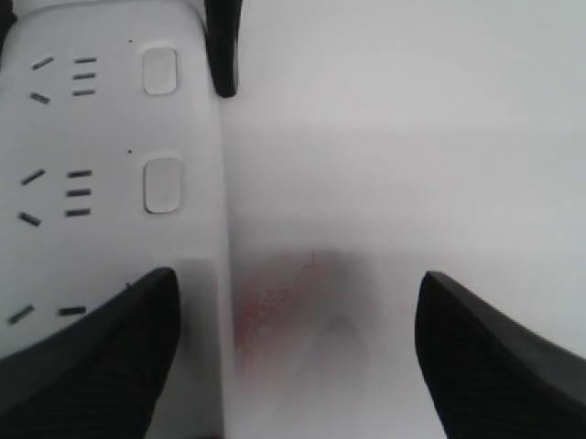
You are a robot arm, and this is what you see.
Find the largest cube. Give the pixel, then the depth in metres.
I can't find the largest cube in this picture.
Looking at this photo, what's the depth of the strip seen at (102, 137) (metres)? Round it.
roughly 0.15 meters
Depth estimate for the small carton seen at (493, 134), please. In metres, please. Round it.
This photo doesn't show any small carton.
